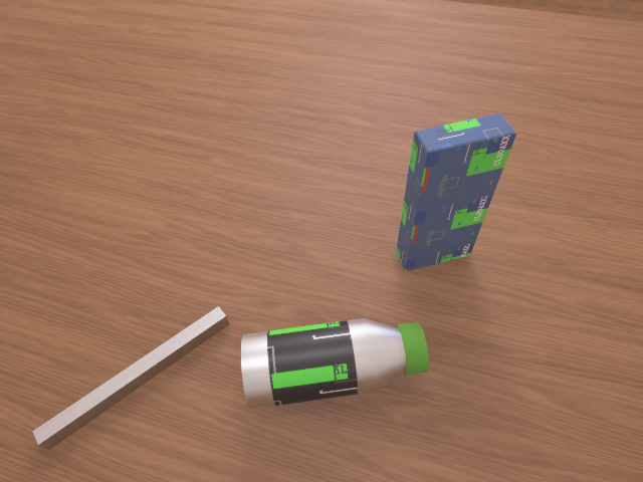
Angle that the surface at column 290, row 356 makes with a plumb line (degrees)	79
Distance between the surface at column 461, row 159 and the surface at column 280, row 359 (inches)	6
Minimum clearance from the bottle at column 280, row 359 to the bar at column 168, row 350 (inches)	1
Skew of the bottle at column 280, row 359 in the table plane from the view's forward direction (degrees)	86
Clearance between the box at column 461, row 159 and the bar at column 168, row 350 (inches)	5
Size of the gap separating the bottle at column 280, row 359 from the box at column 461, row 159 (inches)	2
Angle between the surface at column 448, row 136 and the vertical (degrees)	90
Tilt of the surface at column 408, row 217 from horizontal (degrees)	90
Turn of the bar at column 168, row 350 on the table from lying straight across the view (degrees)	39
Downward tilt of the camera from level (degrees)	53
